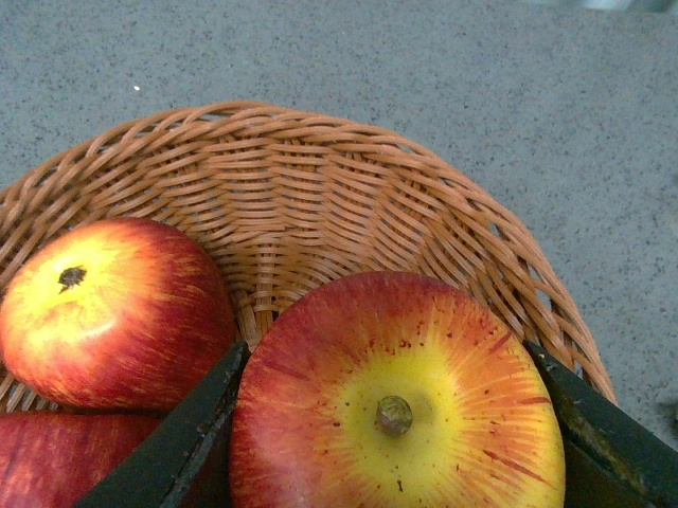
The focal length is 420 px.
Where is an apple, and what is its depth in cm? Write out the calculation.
Position in the image: (389, 392)
Edges: (239, 389), (546, 389)
Apparent size = 546 − 239 = 307 px
True size ≈ 5.6 cm
Depth = focal length × true size ÷ apparent size = 420 × 5.6 ÷ 307 = 7.7 cm
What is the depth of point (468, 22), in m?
0.309
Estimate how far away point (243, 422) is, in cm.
7.5
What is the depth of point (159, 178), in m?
0.179
